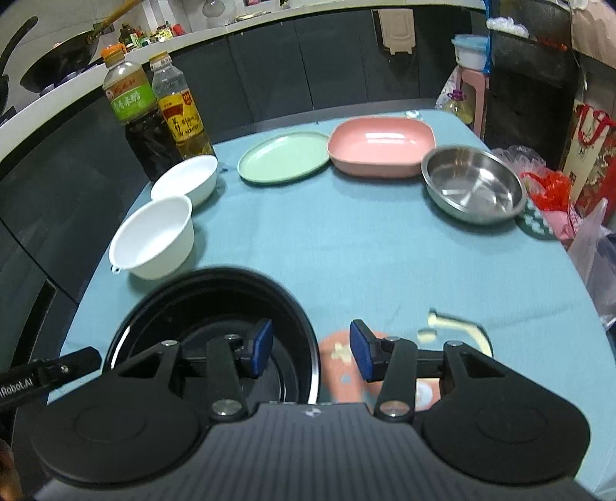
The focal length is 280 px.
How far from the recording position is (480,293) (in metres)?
0.202

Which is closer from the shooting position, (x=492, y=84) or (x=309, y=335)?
(x=309, y=335)

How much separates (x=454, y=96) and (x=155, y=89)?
1.137m

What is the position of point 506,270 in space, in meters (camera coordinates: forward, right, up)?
(0.208, 0.172, -0.013)

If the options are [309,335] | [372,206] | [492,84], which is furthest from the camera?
[492,84]

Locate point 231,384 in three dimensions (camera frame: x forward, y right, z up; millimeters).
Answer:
(66, -20, -33)

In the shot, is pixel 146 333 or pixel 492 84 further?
pixel 492 84

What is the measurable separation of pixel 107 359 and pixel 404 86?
1.801m

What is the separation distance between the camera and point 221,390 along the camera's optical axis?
0.063 meters

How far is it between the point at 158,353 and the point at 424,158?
299mm

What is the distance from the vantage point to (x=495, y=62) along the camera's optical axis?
2.072 feet

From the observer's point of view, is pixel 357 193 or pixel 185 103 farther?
pixel 185 103

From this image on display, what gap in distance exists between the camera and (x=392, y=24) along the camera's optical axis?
105.0 centimetres

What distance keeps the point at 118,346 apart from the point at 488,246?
32.6 centimetres

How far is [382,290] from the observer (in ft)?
0.738

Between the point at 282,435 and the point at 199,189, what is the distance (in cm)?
33.2

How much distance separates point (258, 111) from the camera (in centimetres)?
156.8

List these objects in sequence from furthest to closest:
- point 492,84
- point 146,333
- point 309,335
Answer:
point 492,84, point 146,333, point 309,335

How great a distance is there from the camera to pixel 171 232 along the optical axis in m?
0.320

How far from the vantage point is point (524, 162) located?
705 millimetres

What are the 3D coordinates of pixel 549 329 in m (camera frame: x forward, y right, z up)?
(0.162, 0.190, -0.058)

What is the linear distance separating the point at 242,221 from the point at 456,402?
0.974 feet

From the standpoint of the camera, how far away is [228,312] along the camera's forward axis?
22.1cm
